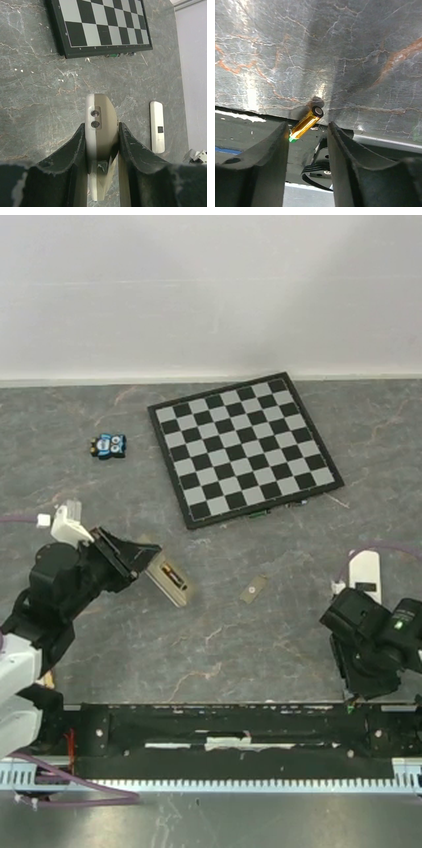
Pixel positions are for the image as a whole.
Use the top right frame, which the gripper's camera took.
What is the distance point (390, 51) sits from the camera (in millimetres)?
108

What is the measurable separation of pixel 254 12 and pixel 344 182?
0.093m

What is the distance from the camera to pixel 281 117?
0.502 feet

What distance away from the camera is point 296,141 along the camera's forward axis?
6.89 inches

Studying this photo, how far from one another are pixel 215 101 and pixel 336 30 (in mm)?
108

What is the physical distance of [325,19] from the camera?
0.097 meters

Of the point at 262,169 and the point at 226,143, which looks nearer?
the point at 262,169

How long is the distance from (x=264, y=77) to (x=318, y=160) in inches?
4.06

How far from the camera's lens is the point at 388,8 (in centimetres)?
9.2

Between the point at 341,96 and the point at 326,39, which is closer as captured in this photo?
the point at 326,39

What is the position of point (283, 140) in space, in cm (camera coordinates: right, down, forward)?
(-2.0, 2.1, 10.8)

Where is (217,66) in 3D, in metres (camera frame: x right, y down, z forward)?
(-0.067, -0.024, 0.120)

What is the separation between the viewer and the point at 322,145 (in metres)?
0.172

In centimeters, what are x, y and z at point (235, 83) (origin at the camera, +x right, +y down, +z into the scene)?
(-5.9, -1.4, 12.9)

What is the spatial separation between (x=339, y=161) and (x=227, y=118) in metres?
0.113

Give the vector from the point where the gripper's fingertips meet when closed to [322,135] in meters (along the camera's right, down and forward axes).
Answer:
(0.012, 0.011, 0.017)

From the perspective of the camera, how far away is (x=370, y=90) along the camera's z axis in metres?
0.129

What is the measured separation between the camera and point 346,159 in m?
0.076

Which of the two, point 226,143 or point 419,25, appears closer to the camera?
point 419,25

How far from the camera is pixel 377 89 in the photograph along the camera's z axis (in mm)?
128

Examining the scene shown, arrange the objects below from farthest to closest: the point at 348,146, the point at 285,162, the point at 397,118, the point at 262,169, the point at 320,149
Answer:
the point at 320,149 → the point at 397,118 → the point at 285,162 → the point at 348,146 → the point at 262,169

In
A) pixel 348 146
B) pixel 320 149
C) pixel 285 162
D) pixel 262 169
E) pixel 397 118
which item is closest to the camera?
pixel 262 169

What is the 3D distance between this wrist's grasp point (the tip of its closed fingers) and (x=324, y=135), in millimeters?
25

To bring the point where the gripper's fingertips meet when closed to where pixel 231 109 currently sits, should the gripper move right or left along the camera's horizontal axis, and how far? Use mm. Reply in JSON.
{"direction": "left", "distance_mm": 63}

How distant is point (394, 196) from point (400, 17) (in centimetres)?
8.8

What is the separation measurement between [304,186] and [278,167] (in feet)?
0.555

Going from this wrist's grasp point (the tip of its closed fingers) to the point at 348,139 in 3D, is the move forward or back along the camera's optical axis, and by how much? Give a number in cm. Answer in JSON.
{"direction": "back", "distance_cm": 4.3}
